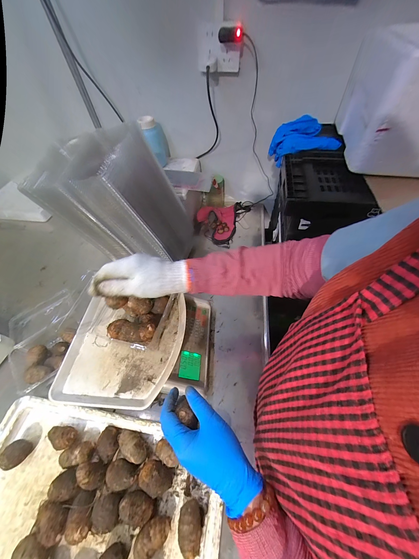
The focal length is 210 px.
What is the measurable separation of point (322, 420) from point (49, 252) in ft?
3.16

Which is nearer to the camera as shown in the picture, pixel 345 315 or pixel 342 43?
pixel 345 315

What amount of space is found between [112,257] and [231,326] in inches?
17.68

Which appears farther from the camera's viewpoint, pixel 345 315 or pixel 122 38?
pixel 122 38

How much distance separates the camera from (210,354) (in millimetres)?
533

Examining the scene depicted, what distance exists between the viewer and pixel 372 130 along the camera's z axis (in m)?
0.39

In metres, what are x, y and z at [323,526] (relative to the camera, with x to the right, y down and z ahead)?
(0.089, 0.193, 0.163)

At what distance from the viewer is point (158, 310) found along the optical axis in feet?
1.47

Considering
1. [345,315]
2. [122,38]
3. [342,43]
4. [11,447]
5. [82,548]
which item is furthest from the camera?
[122,38]

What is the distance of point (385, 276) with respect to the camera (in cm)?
18.3

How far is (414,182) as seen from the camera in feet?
1.40

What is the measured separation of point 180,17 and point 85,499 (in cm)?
101.6

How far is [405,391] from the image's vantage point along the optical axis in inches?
5.42

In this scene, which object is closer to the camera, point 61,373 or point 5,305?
point 61,373

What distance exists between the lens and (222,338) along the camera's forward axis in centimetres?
56.7

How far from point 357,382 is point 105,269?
1.075ft

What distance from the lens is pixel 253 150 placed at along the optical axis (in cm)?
72.6

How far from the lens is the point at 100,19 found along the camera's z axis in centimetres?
57.4

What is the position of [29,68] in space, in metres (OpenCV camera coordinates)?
(-0.585, -0.688, 0.680)

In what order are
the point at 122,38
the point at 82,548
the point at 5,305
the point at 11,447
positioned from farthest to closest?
the point at 5,305 → the point at 122,38 → the point at 11,447 → the point at 82,548

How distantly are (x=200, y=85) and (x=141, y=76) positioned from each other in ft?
0.71

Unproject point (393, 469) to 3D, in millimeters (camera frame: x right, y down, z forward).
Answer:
(117, 121, 133)

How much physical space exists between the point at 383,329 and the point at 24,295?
36.58 inches
